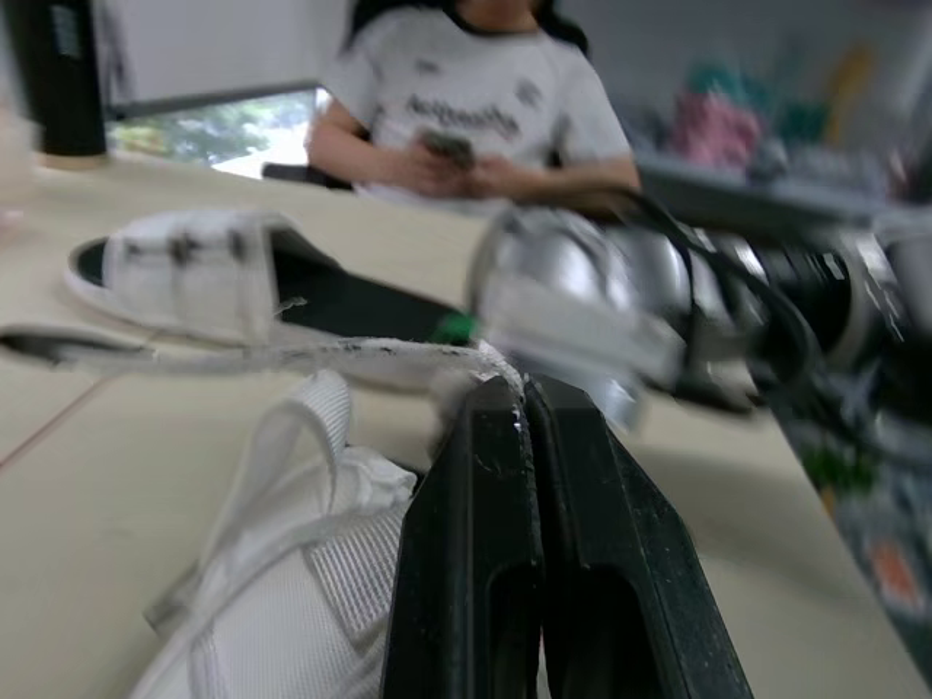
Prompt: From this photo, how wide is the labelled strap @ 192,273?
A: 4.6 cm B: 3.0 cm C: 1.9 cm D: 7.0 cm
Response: D: 7.0 cm

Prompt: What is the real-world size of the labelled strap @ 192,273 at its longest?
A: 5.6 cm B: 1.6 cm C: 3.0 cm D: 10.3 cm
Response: D: 10.3 cm

